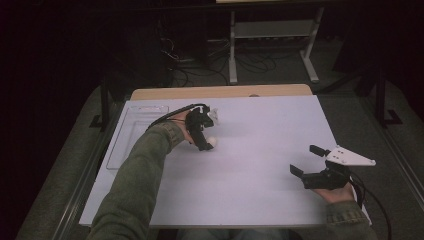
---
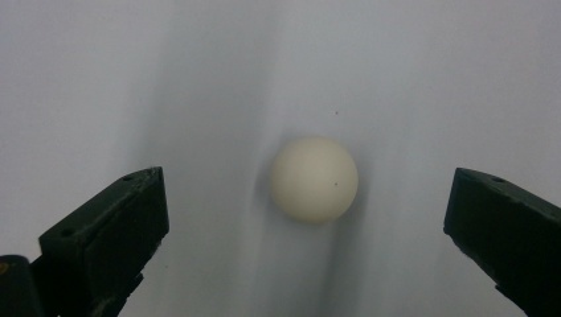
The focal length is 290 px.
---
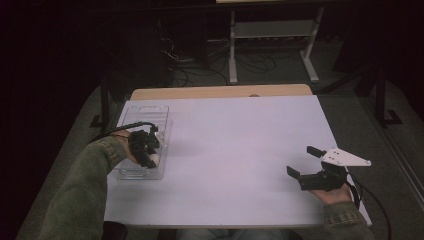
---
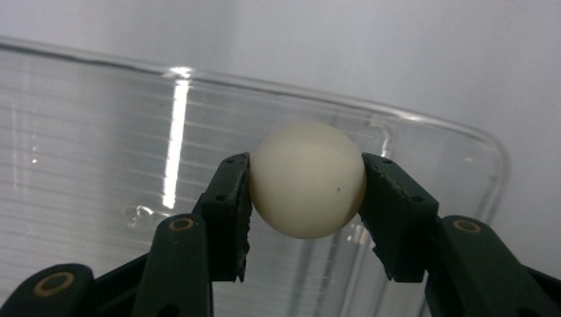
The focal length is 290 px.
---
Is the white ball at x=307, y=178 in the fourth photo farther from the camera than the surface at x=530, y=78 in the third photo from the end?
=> No.
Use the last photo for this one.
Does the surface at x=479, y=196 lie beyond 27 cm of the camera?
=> No.
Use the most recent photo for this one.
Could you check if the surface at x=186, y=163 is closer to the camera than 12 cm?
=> No.
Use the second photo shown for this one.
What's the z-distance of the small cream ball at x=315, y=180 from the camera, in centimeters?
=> ~11.6 cm.
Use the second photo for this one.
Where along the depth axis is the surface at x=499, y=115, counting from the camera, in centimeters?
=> ~14.1 cm.
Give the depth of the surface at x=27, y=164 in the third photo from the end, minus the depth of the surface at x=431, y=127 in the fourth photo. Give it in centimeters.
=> 3.8 cm.
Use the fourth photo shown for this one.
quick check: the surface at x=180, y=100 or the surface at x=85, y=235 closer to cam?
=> The surface at x=180, y=100.
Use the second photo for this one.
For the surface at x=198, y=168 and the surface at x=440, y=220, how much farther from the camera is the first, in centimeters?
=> ~2.3 cm.
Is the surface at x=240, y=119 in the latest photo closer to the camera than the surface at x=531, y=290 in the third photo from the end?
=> No.
